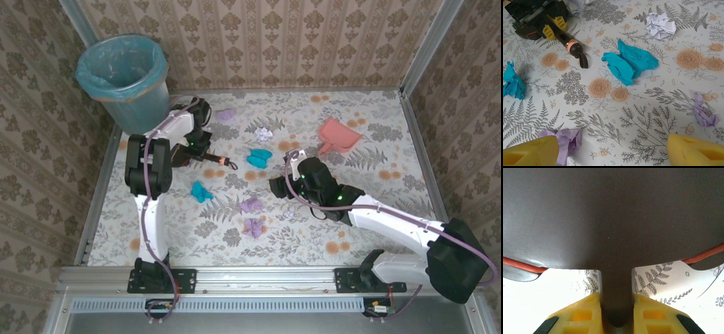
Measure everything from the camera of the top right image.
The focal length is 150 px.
If I'm looking through this camera, how far away is the teal wad at pixel (630, 62), in centimeters? Tell me briefly.
Approximately 27.5 centimetres.
how much further is pixel (550, 108) than the lilac wad at pixel (566, 142) from the cam
Measure in centimeters. Tell me briefly.
Pixel (550, 108) is 6.0 centimetres farther back.
whats closer to the camera pixel (654, 123) or pixel (507, 47)
Tell me briefly.
Pixel (654, 123) is the nearer one.
Measure the straight-line distance from pixel (712, 34) to the lilac wad at pixel (566, 142). Measure in centimeters. Tell me briefly.
~32.9 centimetres
dist the teal wad at pixel (630, 62) to pixel (582, 133), in centimeters? Tell me briefly.
Straight line: 15.0 centimetres.
depth of pixel (712, 34)
Measure in centimeters. Tell me briefly.
Maybe 29.2 centimetres.
Depth estimate for pixel (574, 144), please. Measure in centimeters. Tell me briefly.
21.5 centimetres.
